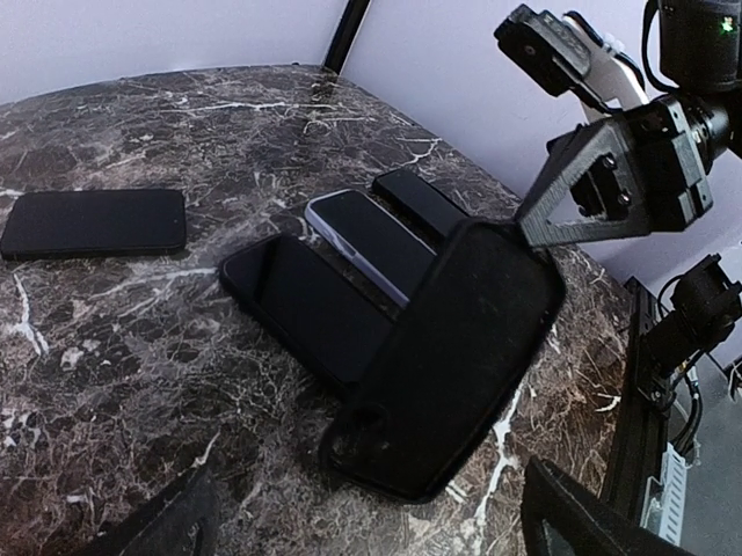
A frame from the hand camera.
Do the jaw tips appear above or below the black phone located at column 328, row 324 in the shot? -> Below
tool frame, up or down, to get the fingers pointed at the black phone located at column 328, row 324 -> Down
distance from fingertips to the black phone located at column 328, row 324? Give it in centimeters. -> 17.5 cm
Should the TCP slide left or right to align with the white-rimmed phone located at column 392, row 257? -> Right
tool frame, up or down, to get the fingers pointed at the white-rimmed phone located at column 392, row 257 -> Down
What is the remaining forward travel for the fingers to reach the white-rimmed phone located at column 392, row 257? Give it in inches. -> 10.0 in
